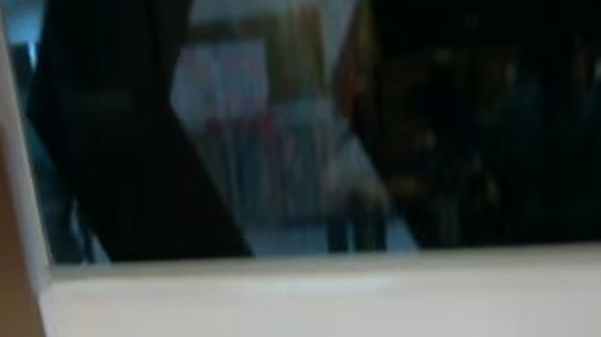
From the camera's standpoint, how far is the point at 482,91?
2.231 ft

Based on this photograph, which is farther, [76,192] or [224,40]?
[76,192]

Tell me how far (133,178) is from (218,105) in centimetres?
15.0

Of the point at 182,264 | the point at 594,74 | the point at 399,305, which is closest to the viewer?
the point at 594,74

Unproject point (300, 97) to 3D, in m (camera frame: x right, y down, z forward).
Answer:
(0.000, -0.081, 0.722)

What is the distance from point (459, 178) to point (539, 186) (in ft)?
0.287

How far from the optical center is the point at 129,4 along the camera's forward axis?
0.744 meters

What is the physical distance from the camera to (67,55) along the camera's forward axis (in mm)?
771

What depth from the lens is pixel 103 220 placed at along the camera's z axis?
2.635ft

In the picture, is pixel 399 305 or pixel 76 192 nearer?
pixel 399 305

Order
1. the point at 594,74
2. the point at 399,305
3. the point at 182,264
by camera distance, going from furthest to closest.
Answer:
the point at 182,264
the point at 399,305
the point at 594,74

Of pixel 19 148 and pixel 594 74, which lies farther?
pixel 19 148

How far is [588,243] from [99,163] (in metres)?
0.597

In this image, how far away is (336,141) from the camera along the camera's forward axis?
0.722 m

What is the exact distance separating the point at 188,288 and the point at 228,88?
10.07 inches

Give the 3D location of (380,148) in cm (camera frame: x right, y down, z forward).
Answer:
(9.2, -2.2, 71.4)

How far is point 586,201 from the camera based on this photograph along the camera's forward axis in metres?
0.677

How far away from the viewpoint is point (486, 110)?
0.682 metres

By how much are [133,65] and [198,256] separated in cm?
24.9

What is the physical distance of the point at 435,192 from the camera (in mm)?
709

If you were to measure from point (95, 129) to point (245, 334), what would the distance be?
320 millimetres

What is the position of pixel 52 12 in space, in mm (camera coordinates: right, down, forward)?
(-302, -189, 764)

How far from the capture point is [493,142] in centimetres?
68.7
